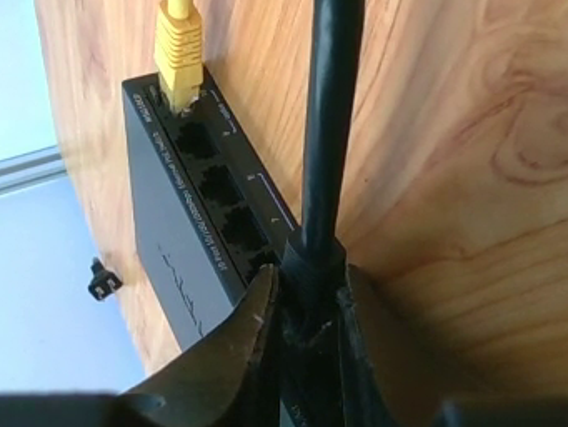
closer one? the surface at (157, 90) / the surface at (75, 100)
surface at (157, 90)
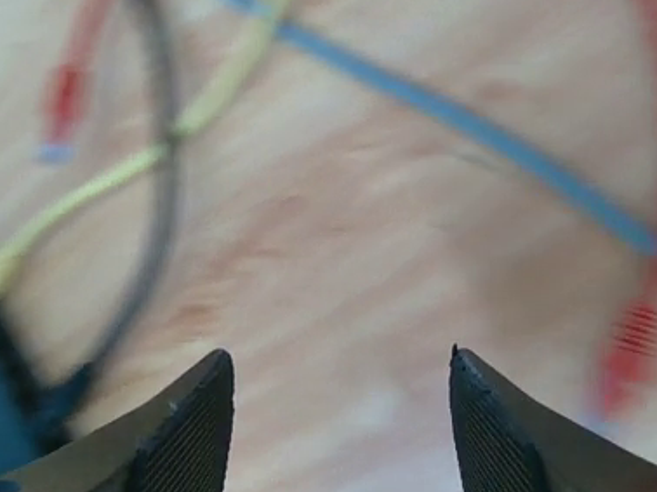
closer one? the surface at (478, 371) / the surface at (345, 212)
surface at (478, 371)
